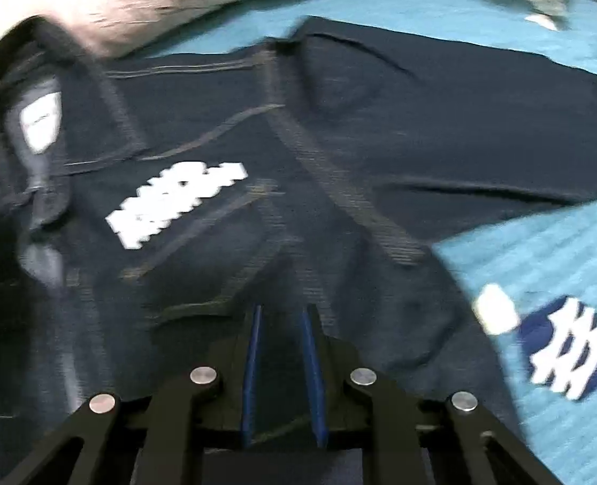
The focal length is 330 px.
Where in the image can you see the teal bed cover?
[572, 231]

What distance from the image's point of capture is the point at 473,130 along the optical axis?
0.192 metres

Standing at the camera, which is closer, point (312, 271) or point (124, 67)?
point (312, 271)

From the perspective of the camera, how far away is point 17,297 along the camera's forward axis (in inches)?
8.03

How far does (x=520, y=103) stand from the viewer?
196 mm

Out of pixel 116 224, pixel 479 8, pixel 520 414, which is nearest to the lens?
pixel 520 414

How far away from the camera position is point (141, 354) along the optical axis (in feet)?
0.607

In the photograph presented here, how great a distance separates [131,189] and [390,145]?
17.2 centimetres

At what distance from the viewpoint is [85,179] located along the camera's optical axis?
0.207 metres

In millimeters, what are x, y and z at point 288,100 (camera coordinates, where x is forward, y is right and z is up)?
(219, -6, 100)

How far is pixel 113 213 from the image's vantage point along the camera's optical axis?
203 millimetres

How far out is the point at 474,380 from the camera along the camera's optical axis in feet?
0.506

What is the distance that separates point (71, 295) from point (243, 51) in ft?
0.807

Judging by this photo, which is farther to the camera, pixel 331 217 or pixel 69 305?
pixel 69 305

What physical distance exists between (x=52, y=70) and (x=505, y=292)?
396 mm

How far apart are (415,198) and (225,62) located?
190mm

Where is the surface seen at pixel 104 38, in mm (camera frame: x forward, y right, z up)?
(220, -174, 186)

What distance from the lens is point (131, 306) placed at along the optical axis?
0.632 ft
